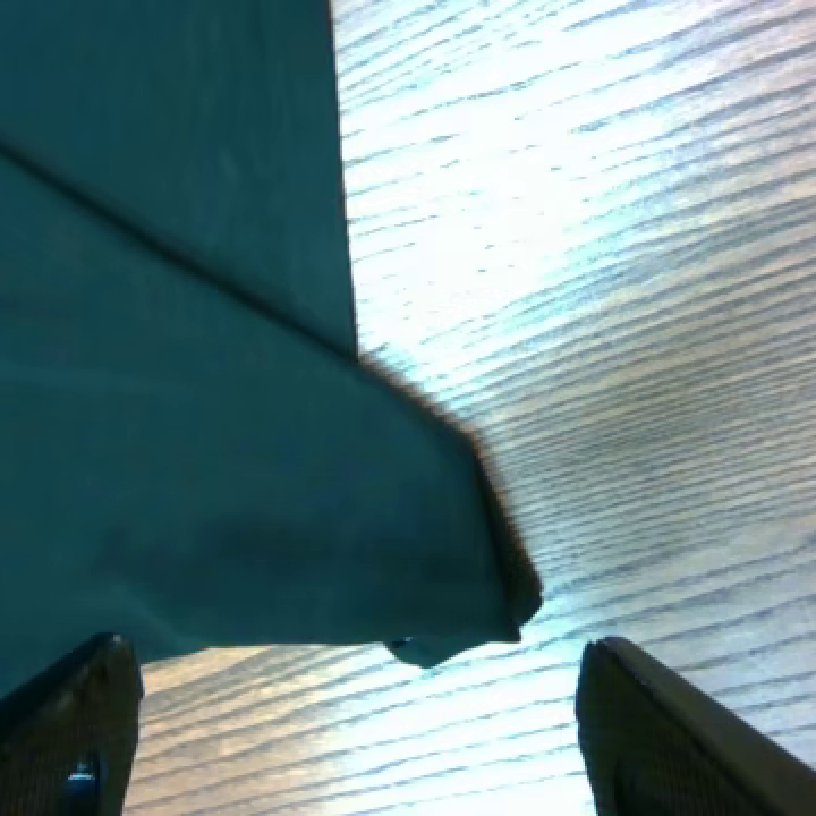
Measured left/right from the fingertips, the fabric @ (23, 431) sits 13 cm left.
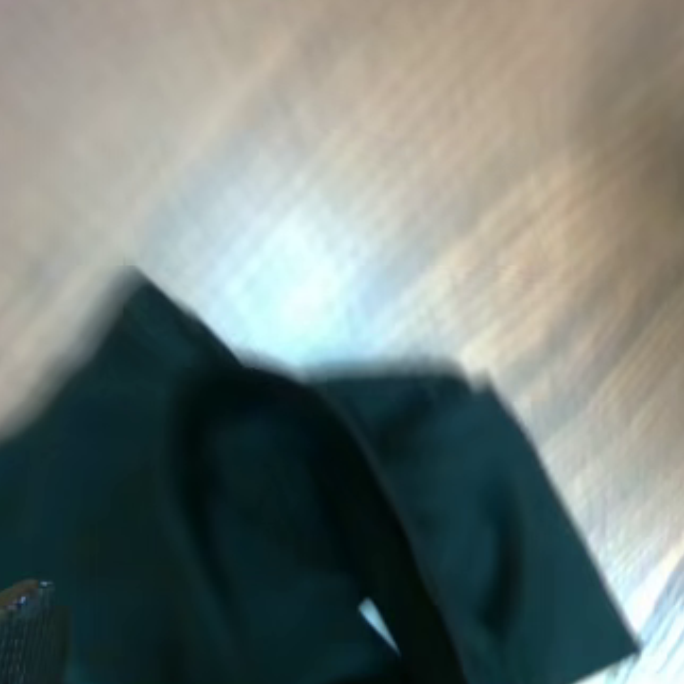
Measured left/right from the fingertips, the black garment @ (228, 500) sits 7 cm left.
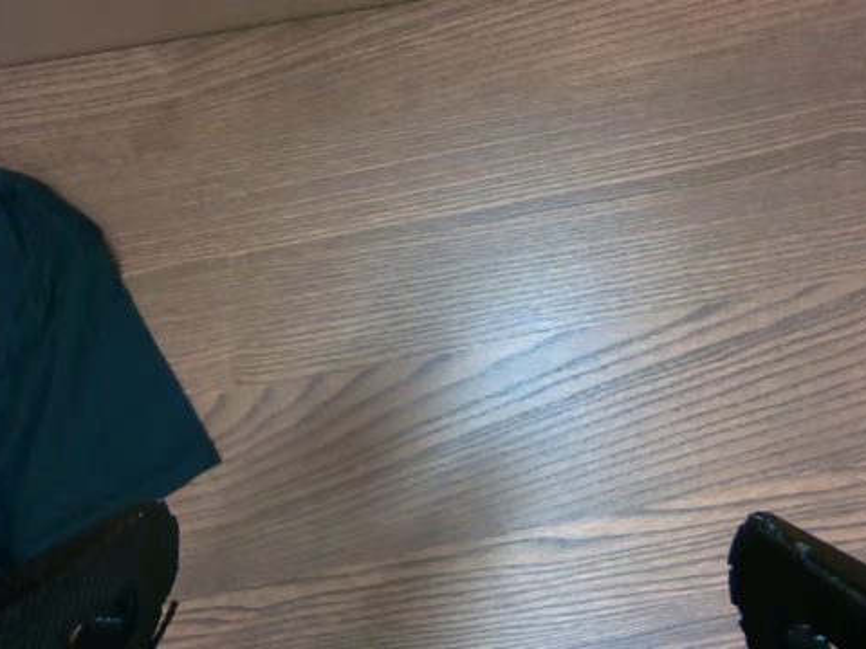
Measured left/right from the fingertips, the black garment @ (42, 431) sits 26 cm left.
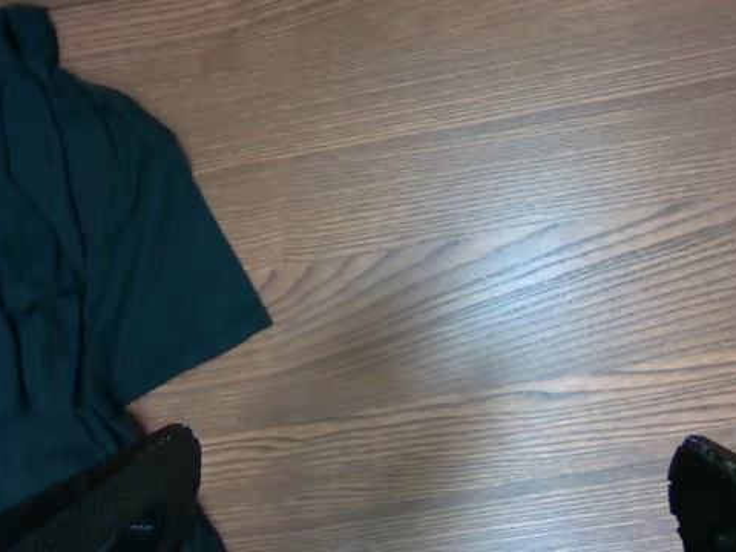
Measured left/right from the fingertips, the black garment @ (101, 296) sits 26 cm left.
